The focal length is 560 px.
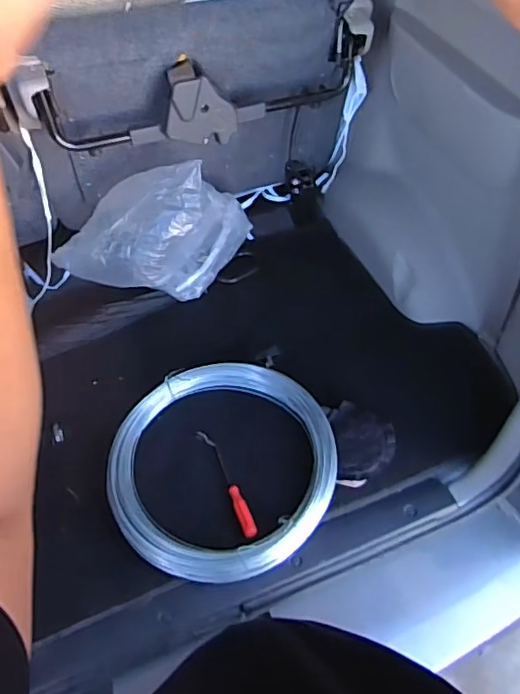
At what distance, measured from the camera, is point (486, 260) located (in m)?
1.135

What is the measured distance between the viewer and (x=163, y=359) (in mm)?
1290

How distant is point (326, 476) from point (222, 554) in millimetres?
226

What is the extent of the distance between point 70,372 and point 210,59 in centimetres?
70.5

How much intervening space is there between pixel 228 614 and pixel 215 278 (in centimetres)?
71.2

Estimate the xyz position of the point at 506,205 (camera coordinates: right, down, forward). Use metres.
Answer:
(0.466, -0.268, 1.033)

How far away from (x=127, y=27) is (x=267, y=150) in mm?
475

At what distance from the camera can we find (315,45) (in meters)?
1.122

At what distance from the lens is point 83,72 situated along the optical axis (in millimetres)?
1015

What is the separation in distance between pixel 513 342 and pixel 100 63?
0.974m

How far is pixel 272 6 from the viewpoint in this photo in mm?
1040

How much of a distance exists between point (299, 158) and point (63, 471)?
0.938 metres

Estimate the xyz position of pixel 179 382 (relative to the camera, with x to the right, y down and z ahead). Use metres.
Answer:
(-0.162, 0.070, 1.134)

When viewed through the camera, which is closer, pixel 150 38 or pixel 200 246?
pixel 150 38

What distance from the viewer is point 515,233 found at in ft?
3.376

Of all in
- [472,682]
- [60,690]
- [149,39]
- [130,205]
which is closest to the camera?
[60,690]

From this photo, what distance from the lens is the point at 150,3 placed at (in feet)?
3.411

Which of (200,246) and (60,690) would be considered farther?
(200,246)

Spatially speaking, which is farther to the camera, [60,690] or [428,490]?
[428,490]

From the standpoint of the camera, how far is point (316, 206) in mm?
1524

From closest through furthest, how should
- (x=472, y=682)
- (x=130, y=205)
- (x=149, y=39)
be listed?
1. (x=149, y=39)
2. (x=130, y=205)
3. (x=472, y=682)

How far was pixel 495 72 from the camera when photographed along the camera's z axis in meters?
0.956

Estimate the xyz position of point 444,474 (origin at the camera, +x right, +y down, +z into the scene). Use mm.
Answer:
(352, 242, 1077)
